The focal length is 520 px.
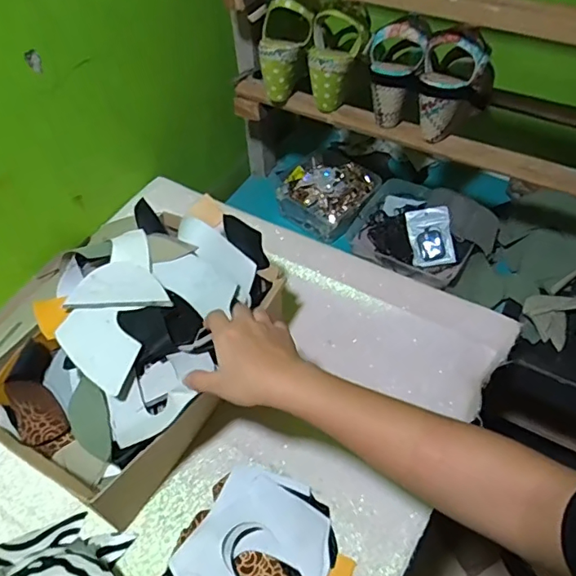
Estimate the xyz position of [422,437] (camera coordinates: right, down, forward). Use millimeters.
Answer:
(99, 110, 380)

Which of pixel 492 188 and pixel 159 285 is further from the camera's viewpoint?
pixel 492 188

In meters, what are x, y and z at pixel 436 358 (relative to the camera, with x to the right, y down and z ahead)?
(0.190, 0.091, 0.662)

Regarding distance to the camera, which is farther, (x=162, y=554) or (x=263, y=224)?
(x=263, y=224)

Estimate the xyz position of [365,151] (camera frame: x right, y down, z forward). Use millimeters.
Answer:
(167, -293, 1104)

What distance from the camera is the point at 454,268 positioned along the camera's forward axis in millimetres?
843

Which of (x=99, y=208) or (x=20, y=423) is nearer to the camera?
(x=20, y=423)

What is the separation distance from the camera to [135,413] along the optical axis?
0.53 meters

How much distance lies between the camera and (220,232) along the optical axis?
0.63 metres

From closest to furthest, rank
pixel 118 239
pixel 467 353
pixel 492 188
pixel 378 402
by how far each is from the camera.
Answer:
pixel 378 402 → pixel 118 239 → pixel 467 353 → pixel 492 188

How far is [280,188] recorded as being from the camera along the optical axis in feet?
3.15

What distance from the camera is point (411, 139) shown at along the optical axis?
2.458ft

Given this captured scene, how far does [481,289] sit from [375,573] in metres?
0.50

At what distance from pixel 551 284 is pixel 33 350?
77.9 cm

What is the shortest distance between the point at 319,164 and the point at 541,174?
421mm

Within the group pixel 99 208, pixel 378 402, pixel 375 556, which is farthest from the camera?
pixel 99 208

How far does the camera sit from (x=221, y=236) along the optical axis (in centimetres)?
61.5

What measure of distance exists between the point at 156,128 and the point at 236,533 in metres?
0.63

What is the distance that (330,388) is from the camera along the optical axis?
1.335 feet

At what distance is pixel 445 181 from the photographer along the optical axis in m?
1.06

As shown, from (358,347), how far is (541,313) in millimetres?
338

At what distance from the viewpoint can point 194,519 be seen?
55.4 centimetres

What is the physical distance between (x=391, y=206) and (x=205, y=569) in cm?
67.5
